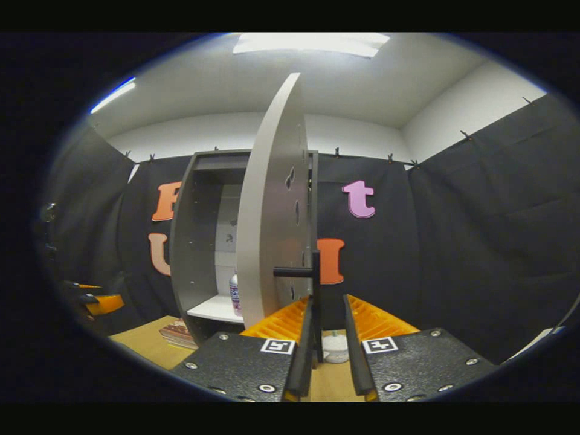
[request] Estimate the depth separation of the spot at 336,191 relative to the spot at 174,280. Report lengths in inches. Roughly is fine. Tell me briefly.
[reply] Close to 26 inches.
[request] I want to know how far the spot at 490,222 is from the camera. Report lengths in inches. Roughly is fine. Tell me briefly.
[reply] Close to 20 inches.
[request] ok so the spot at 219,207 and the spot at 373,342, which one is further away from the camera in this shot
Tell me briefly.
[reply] The spot at 219,207, by depth.
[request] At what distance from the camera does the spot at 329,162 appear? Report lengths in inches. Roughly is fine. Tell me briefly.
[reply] 48 inches.
